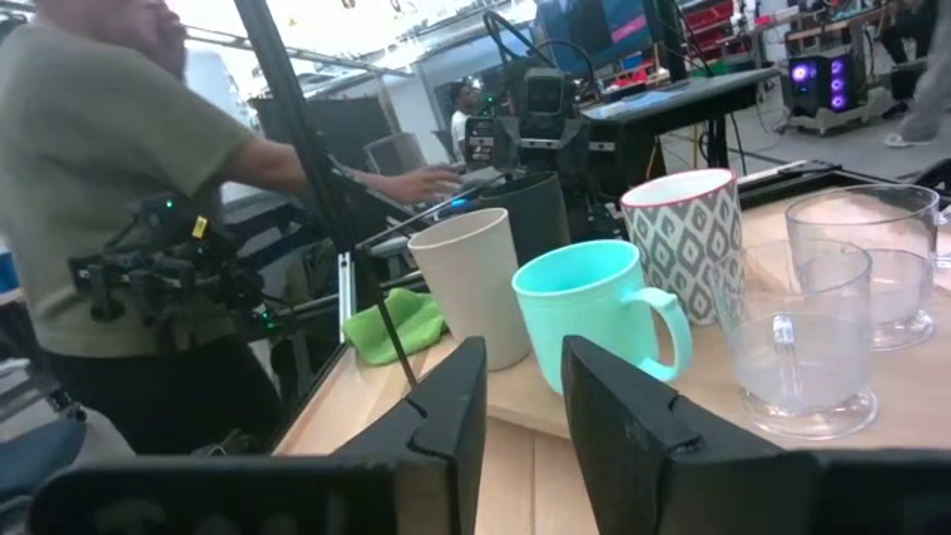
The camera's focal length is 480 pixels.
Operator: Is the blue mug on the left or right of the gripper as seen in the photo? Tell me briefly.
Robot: That's right.
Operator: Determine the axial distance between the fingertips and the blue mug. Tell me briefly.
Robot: That'd be 16.6 centimetres.
